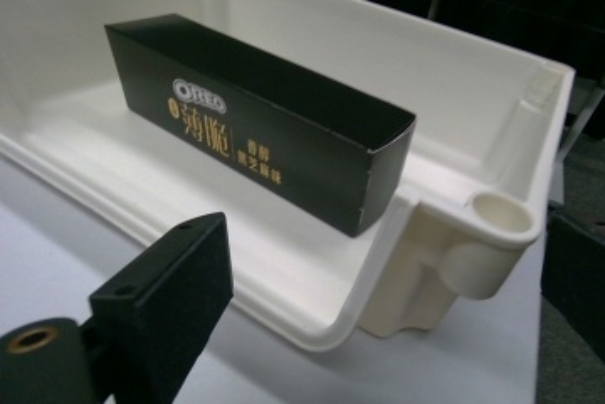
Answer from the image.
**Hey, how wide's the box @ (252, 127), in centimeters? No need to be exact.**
7 centimeters

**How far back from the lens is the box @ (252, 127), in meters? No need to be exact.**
0.19 meters

